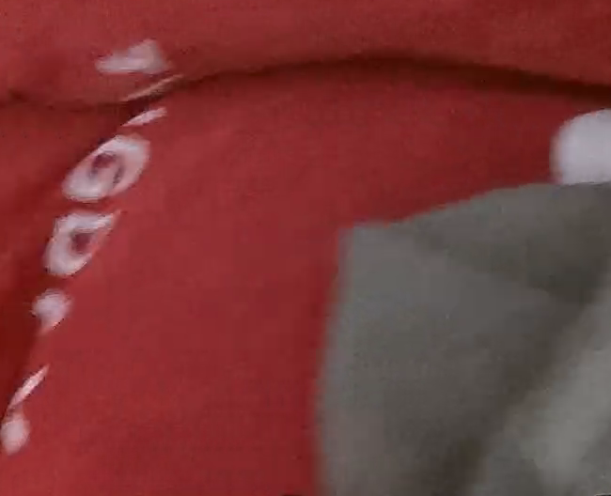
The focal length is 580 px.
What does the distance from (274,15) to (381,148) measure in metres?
0.062

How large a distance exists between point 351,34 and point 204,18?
5.4cm

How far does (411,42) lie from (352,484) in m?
0.141

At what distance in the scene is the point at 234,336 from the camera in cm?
18.9

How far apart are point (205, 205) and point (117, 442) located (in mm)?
92

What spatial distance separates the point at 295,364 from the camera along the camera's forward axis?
176 millimetres

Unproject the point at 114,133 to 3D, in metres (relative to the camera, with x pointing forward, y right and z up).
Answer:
(0.257, -0.090, 0.054)

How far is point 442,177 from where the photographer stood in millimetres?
193

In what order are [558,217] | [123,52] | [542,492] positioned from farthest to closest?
[123,52], [558,217], [542,492]

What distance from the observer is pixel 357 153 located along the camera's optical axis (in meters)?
0.208

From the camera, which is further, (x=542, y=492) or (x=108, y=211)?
(x=108, y=211)

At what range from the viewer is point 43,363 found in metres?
0.221

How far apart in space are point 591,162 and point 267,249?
11.5 cm

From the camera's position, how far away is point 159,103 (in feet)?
0.836

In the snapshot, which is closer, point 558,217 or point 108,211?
point 558,217

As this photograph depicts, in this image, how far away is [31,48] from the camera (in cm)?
22.5

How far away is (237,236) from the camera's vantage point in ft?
0.685

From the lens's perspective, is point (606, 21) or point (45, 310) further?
point (45, 310)

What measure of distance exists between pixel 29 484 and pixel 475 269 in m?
0.183

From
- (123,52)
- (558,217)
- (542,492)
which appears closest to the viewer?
(542,492)

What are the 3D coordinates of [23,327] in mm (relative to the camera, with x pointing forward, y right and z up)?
(227, -122, -28)

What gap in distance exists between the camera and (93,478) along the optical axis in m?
0.185

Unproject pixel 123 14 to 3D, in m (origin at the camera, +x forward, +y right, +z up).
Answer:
(0.204, -0.073, 0.090)
